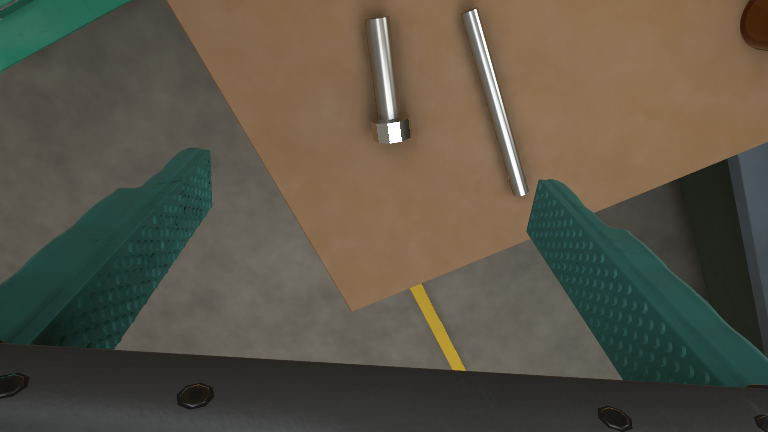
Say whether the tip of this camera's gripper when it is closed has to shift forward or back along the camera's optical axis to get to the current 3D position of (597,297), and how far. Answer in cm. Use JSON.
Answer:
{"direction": "back", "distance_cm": 5.7}

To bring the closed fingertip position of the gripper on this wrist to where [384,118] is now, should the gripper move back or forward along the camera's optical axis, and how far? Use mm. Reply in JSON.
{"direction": "forward", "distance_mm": 259}

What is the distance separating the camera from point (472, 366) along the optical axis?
5.731 ft

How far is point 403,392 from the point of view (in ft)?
0.243

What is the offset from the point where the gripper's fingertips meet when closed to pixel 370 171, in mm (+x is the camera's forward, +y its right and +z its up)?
(302, -10, 34)

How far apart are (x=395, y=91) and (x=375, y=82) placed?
1.9 centimetres

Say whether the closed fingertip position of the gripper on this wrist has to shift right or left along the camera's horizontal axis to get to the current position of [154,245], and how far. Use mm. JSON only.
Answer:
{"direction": "left", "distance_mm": 61}

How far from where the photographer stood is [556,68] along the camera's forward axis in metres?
0.474

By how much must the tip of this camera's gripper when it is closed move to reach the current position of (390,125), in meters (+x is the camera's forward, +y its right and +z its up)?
(0.248, 0.009, 0.070)

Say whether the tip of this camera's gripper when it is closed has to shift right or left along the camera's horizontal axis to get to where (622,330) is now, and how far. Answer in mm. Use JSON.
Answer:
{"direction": "right", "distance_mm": 66}

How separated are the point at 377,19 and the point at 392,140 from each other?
4.02 inches

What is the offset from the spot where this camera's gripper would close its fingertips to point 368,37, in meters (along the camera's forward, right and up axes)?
(0.234, -0.010, 0.143)

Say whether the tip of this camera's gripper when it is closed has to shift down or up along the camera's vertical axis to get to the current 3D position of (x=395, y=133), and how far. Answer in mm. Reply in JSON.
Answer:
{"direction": "up", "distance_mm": 64}

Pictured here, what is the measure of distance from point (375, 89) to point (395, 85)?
0.018 meters

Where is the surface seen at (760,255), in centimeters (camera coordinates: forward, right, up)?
(106.3, 77.4, -8.1)

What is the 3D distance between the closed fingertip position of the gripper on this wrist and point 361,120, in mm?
293

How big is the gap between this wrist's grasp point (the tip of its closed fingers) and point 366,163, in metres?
0.302

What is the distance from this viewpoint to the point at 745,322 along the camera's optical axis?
1336 mm

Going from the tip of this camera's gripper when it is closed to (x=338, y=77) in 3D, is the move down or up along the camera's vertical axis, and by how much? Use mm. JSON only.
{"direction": "up", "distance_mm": 117}

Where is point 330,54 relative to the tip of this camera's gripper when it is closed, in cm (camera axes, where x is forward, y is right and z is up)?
(25.5, -4.5, 13.5)
